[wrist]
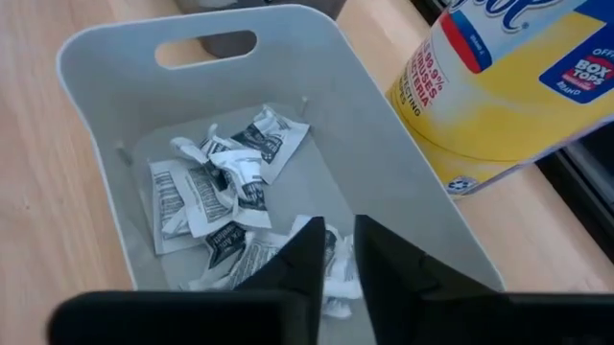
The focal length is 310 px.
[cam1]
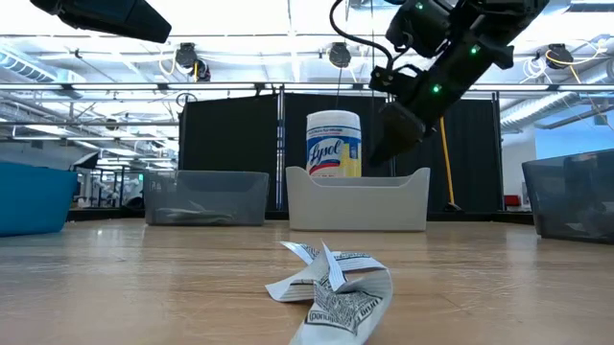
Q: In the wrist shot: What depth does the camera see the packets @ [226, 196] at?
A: 17.9 cm
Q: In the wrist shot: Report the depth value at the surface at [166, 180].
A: 18.7 cm
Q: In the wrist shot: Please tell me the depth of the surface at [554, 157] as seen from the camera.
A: 28.2 cm
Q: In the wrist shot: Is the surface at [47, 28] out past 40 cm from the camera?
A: No
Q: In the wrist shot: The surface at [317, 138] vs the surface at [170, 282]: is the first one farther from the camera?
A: Yes
